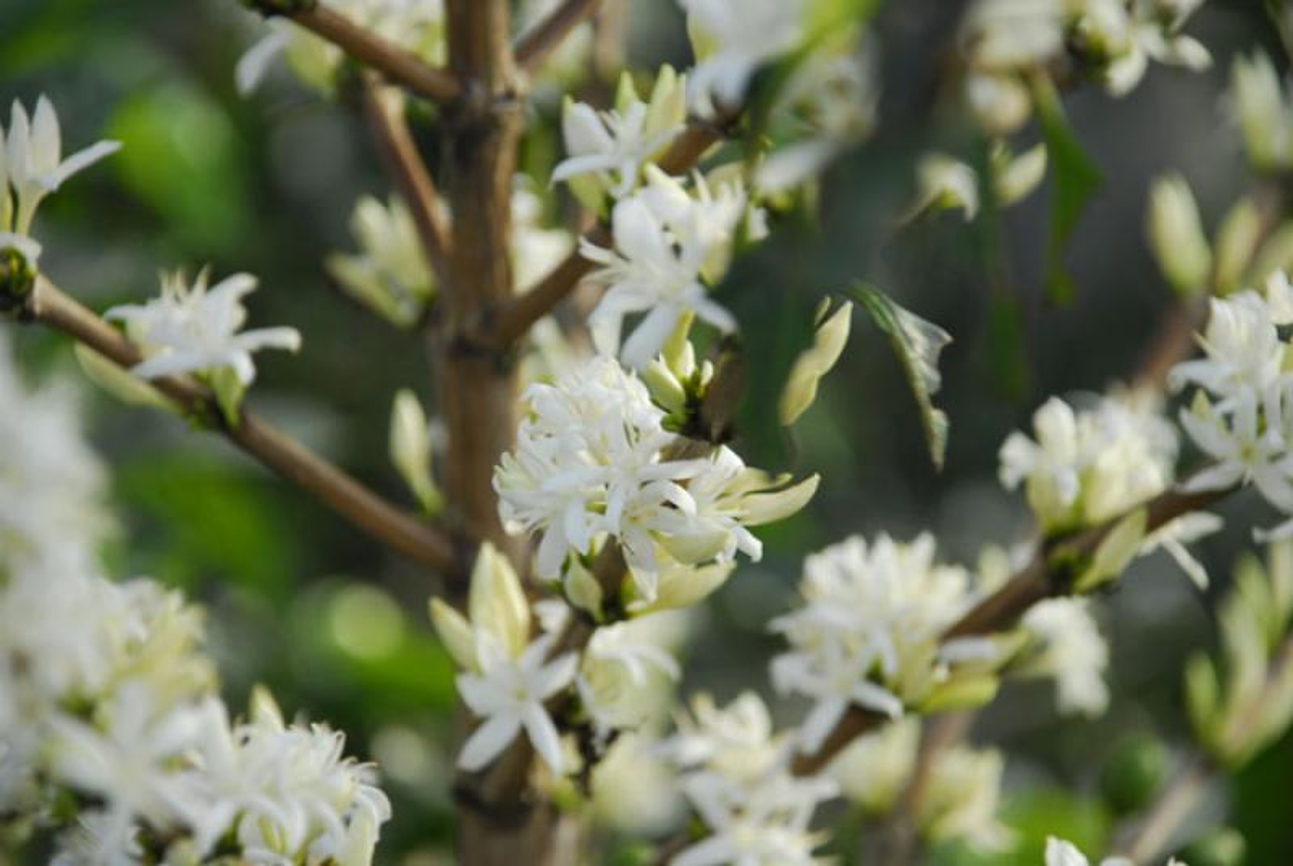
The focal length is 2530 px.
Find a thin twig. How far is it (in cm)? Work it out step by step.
Position in the image: (252, 435)
Edges: (29, 296), (456, 564)
Size in the image = √((456 - 29)² + (564 - 296)²) = 504 px
True size ≈ 9.6 cm
Depth = focal length · true size / size in the image = 2530 · 9.6 / 504 = 48.2 cm
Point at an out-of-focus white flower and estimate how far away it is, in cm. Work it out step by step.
Position in the image: (868, 629)
Edges: (800, 745), (933, 538)
Size in the image = √((933 - 800)² + (745 - 538)²) = 246 px
True size ≈ 4.8 cm
Depth = focal length · true size / size in the image = 2530 · 4.8 / 246 = 49.4 cm
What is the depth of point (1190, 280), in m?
0.617
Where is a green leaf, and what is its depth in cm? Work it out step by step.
Position in the image: (1064, 184)
Edges: (1048, 78), (1067, 302)
Size in the image = √((1067 - 1048)² + (302 - 78)²) = 225 px
True size ≈ 3.8 cm
Depth = focal length · true size / size in the image = 2530 · 3.8 / 225 = 42.7 cm
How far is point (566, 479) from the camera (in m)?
0.407
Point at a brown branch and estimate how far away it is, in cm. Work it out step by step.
Position in the image: (1017, 603)
Edges: (794, 765), (1230, 490)
Size in the image = √((1230 - 794)² + (765 - 490)²) = 515 px
True size ≈ 9.8 cm
Depth = focal length · true size / size in the image = 2530 · 9.8 / 515 = 48.1 cm
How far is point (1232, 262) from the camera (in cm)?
61.7
